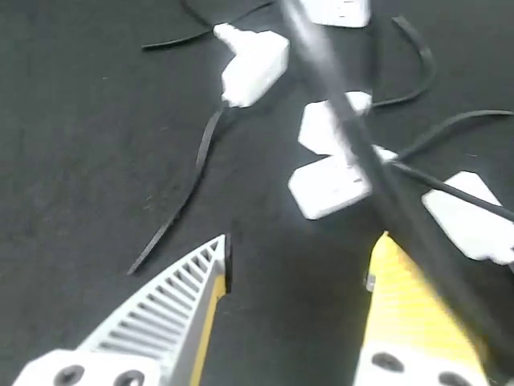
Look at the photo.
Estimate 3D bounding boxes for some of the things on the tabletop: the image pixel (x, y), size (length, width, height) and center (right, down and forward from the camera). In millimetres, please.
- white plastic connector: [259, 60], [71, 49, 30], [-3, -96, 265] mm

